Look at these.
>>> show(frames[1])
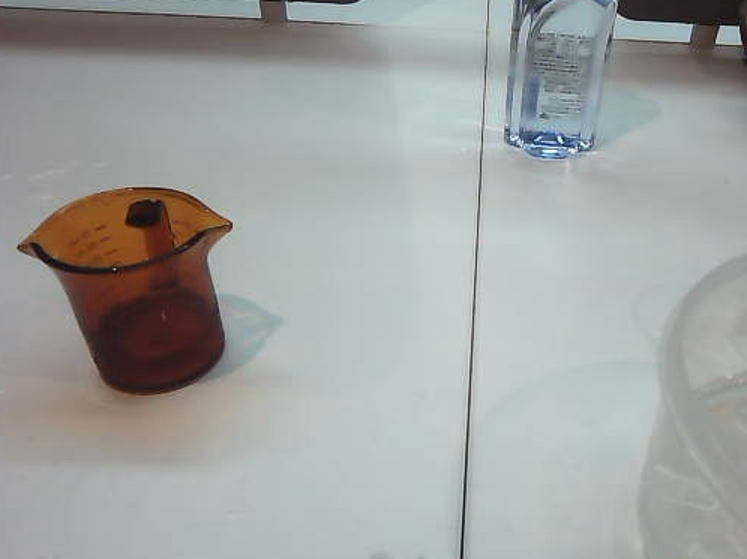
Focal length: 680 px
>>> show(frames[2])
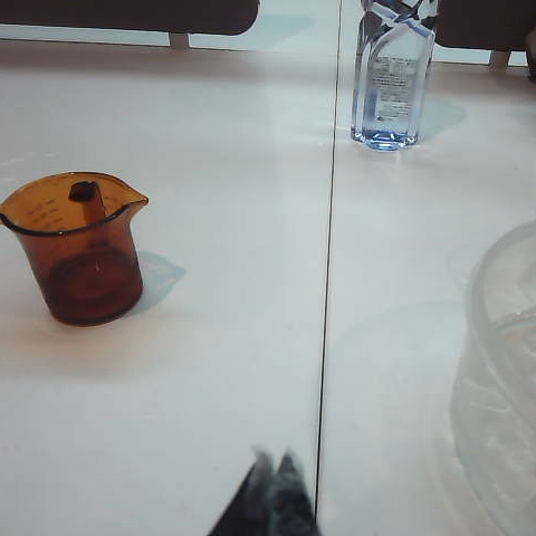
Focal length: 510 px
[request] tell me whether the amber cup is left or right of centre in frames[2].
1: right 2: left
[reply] 2
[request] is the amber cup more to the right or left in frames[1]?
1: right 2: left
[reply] 2
